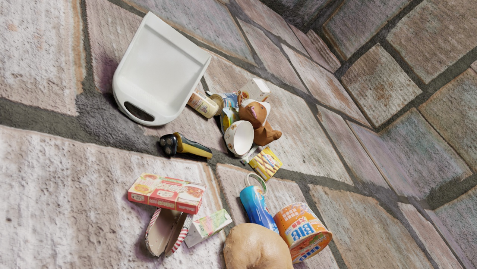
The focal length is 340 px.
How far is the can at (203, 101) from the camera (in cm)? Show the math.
Edges: (191, 95), (215, 113)
True size across the line of sight ≈ 9.9 cm
Apparent size = √((215 - 191)² + (113 - 95)²) = 30 px
Depth = focal length × true size / apparent size = 340 × 9.9 / 30 = 112.2 cm
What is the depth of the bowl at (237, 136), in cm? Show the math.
Edges: (239, 120), (239, 157)
True size across the line of sight ≈ 12.0 cm
Apparent size = 157 - 120 = 37 px
Depth = focal length × true size / apparent size = 340 × 12.0 / 37 = 110.3 cm
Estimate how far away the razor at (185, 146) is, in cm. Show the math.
Edges: (159, 145), (209, 149)
True size across the line of sight ≈ 13.8 cm
Apparent size = √((209 - 159)² + (149 - 145)²) = 50 px
Depth = focal length × true size / apparent size = 340 × 13.8 / 50 = 93.8 cm
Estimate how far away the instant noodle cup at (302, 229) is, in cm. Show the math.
Edges: (291, 203), (314, 255)
True size across the line of sight ≈ 15.6 cm
Apparent size = √((314 - 291)² + (255 - 203)²) = 57 px
Depth = focal length × true size / apparent size = 340 × 15.6 / 57 = 93.1 cm
